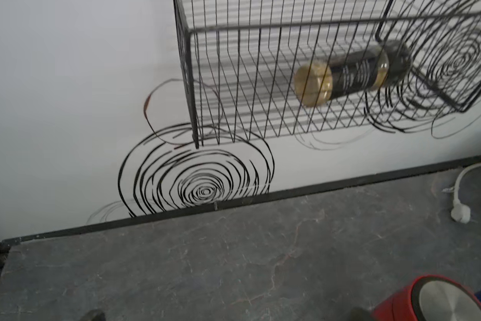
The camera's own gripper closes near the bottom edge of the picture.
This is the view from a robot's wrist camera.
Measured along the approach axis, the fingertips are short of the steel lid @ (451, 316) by 7.4 centimeters.
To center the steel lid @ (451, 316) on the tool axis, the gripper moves 18.3 centimeters right and 10.2 centimeters down.
